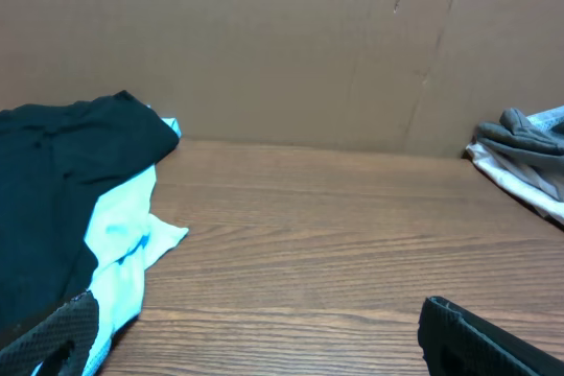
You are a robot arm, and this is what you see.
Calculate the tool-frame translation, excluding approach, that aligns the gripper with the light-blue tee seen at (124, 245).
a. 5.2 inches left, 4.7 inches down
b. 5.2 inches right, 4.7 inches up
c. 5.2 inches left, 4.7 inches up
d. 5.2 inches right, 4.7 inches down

a. 5.2 inches left, 4.7 inches down

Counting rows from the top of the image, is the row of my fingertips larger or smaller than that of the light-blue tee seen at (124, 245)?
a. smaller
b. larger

b. larger

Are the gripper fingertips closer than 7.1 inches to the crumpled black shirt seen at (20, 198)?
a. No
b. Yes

a. No

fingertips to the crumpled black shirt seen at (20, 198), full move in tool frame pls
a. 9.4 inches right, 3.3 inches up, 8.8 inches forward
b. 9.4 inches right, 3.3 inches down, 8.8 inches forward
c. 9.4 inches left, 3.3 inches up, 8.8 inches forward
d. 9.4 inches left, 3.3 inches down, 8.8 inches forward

d. 9.4 inches left, 3.3 inches down, 8.8 inches forward

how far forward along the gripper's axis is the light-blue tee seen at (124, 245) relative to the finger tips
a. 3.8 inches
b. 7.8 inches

b. 7.8 inches

